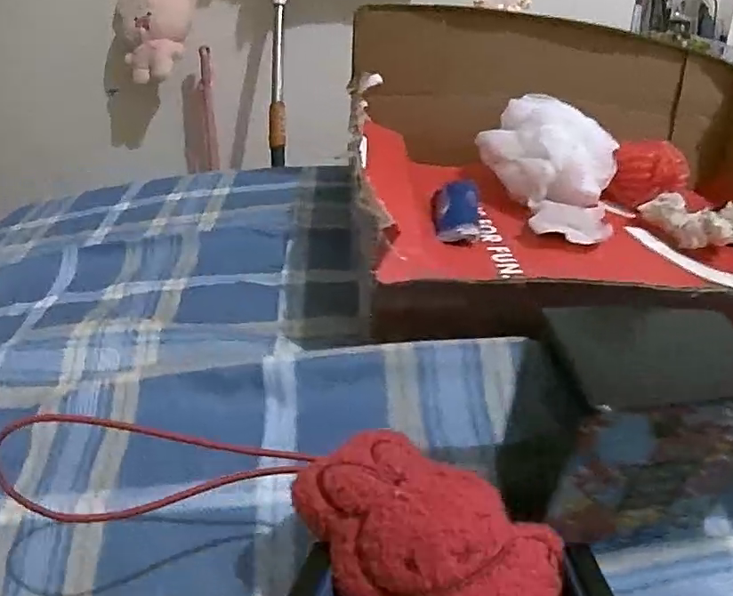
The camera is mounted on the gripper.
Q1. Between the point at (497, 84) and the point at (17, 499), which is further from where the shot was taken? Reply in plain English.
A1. Of the point at (17, 499) and the point at (497, 84), the more distant from the viewpoint is the point at (497, 84).

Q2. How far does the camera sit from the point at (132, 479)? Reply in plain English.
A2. The point at (132, 479) is at a depth of 0.173 m.

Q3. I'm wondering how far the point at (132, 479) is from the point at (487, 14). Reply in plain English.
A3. The straight-line distance between the point at (487, 14) and the point at (132, 479) is 0.401 m.

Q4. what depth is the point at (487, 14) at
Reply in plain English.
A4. The point at (487, 14) is at a depth of 0.390 m.

